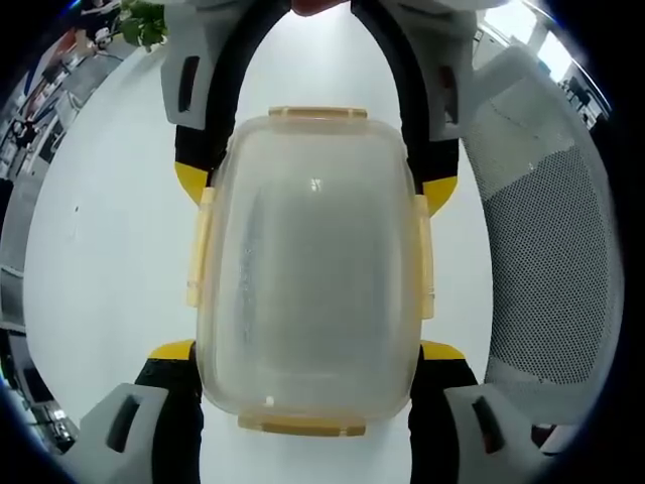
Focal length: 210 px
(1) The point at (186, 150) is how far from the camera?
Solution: approximately 3.7 inches
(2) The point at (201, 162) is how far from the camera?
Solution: approximately 3.9 inches
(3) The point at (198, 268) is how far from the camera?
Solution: approximately 3.9 inches
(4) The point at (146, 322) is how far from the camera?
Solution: approximately 6.0 inches
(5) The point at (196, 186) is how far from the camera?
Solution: approximately 4.4 inches
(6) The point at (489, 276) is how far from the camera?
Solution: approximately 6.3 inches
